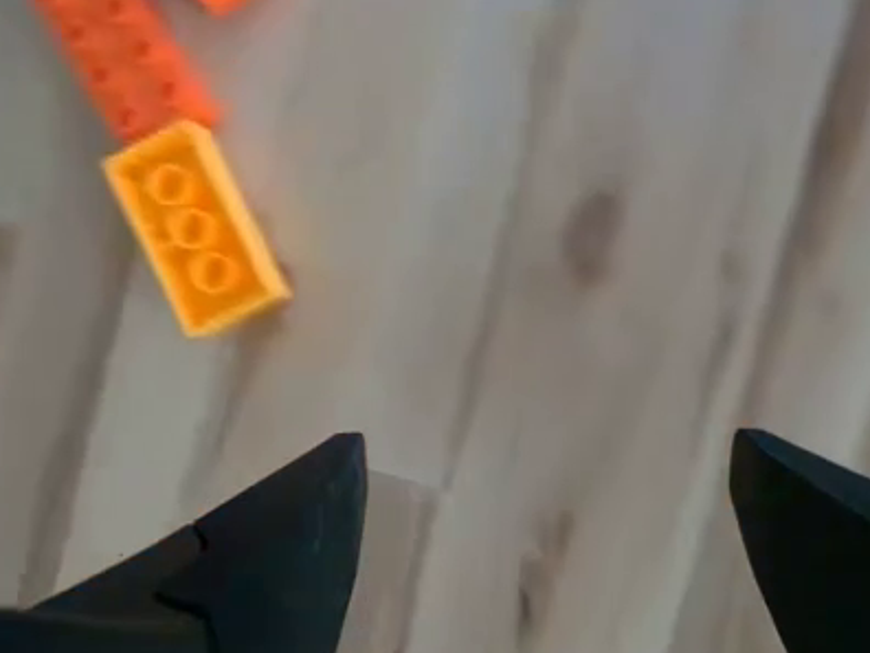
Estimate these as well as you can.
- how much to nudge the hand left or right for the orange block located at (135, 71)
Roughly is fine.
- Looks like 13 centimetres left.
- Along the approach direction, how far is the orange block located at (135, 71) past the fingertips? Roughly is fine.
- Roughly 16 centimetres ahead of the tips.
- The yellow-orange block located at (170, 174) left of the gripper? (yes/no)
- yes
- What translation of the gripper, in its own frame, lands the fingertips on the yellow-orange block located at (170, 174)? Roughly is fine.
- Move the gripper 12 centimetres left, 2 centimetres up and 15 centimetres forward.
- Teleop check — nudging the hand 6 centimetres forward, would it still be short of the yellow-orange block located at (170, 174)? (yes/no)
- yes
